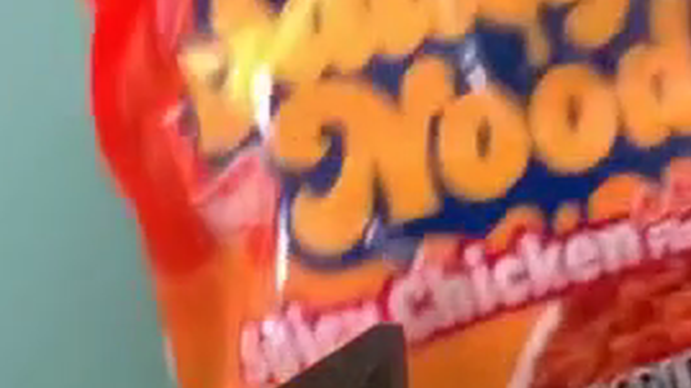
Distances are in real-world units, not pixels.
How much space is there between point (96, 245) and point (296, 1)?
66mm

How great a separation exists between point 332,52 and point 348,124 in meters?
0.011

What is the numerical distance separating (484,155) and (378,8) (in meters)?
0.026

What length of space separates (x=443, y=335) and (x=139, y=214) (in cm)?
4.8

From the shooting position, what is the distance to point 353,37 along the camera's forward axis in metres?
0.119

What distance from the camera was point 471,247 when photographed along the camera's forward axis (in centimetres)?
11.2

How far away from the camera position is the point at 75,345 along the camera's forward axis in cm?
15.6

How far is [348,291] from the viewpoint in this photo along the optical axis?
0.114 metres

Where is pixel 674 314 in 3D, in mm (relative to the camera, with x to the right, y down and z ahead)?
(46, 17, 110)

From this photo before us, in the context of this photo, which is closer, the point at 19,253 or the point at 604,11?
the point at 604,11

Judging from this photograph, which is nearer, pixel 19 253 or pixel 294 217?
pixel 294 217

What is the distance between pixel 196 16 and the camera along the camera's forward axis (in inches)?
5.00

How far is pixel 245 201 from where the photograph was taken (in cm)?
12.1

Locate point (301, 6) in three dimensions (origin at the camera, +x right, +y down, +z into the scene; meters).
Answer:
(-0.006, -0.026, 0.122)

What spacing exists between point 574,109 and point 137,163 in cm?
6.4

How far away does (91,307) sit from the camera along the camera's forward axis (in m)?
0.159

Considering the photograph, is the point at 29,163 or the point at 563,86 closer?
the point at 563,86

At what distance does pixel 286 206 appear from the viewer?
0.118m

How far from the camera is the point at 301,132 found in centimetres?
11.8

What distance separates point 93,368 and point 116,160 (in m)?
0.044

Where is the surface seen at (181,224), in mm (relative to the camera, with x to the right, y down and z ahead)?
(-23, 4, 126)
